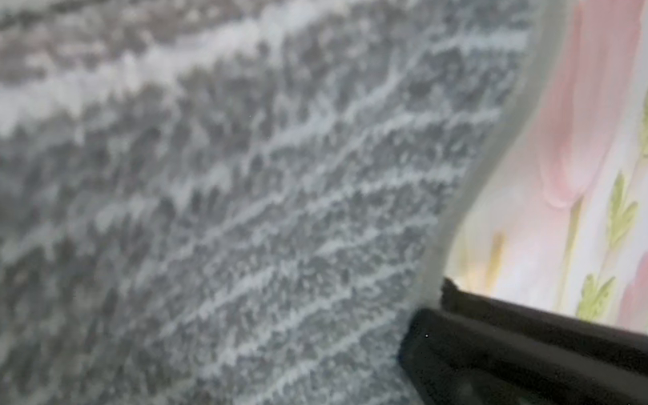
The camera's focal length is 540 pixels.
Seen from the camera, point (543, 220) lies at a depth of 25.7 centimeters.
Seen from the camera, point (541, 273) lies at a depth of 27.0 centimeters.
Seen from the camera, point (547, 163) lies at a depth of 24.4 centimeters.
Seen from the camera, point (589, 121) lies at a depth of 26.8 centimeters.
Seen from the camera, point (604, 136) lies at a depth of 28.8 centimeters.
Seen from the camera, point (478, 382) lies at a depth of 14.5 centimeters.
